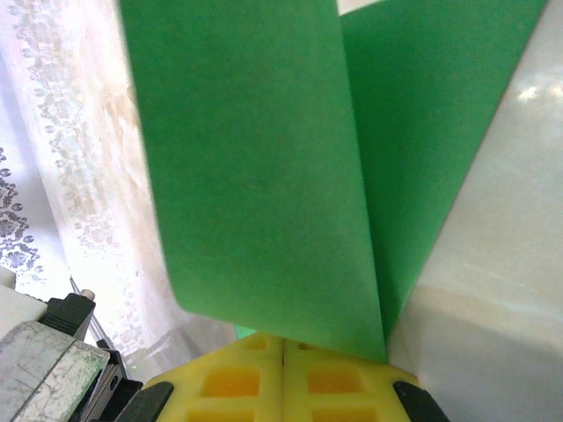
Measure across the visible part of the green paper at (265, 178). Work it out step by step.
Actual size ≈ 3.4 cm
Edge pixels: (154, 194), (359, 165)
Apparent size = √((359 - 154)² + (194 - 165)²) = 207 px
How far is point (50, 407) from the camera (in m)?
0.073
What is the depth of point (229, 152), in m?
0.054
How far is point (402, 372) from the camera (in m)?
0.067
